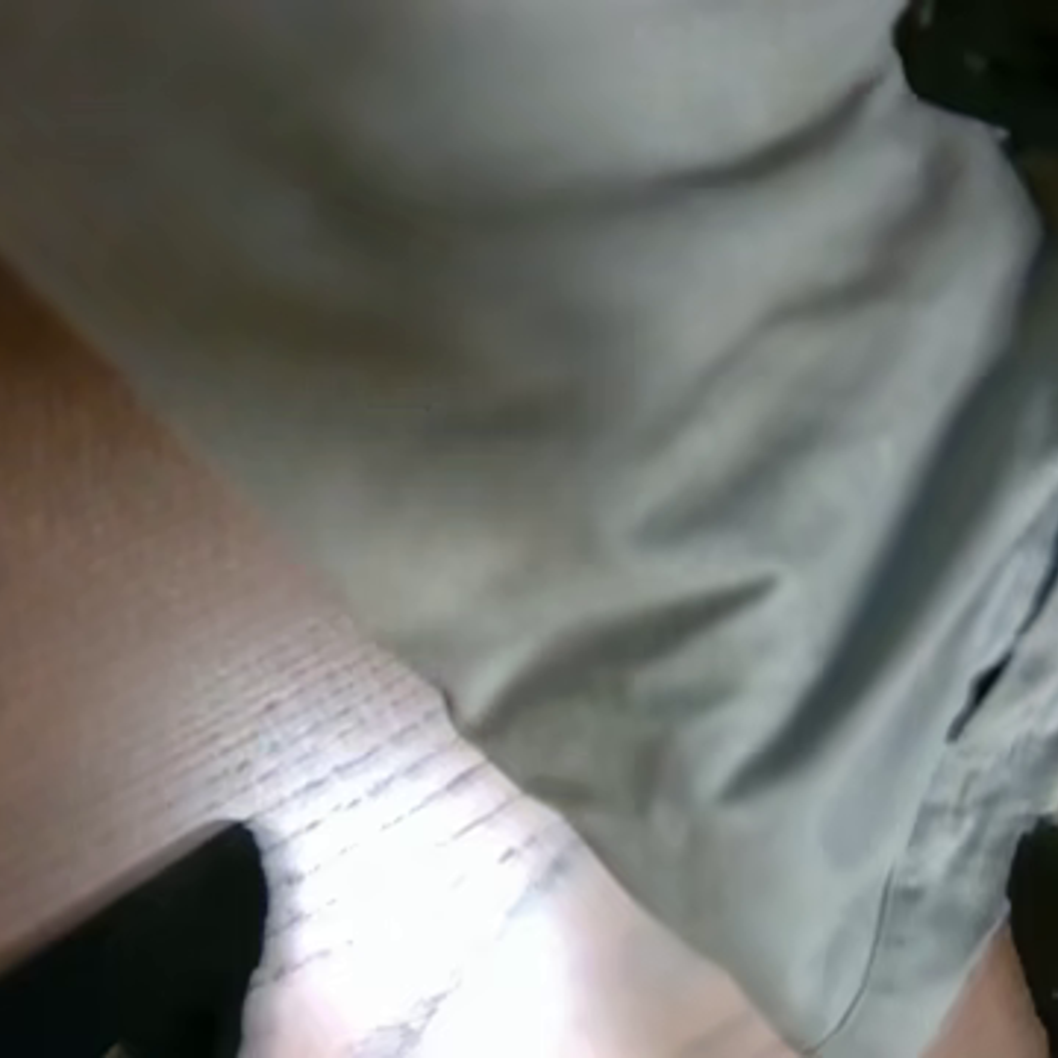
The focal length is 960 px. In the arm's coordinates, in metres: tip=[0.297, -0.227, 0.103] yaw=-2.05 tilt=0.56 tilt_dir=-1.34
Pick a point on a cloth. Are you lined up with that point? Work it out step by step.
Cloth: at (624, 321)
Spot straight below the gripper: (400, 643)
Gap right in the image: about 0.047 m
Gap up in the image: about 0.067 m
Image right, in the arm's axes = (cos(yaw), sin(yaw)) = (cos(-2.05), sin(-2.05)) = (-0.461, -0.887)
Image up, in the arm's axes = (-sin(yaw), cos(yaw)) = (0.887, -0.461)
Move = gap right * image right + gap up * image up = 0.047 * (-0.461, -0.887) + 0.067 * (0.887, -0.461) = (0.038, -0.073) m
Target = tip + move = (0.297, -0.227) + (0.038, -0.073) = (0.335, -0.300) m
Length of the move = sqrt(0.038^2 + (-0.073)^2) = 0.082 m
Lined up (within 0.02 m)? 0.082 >= 0.02, so no
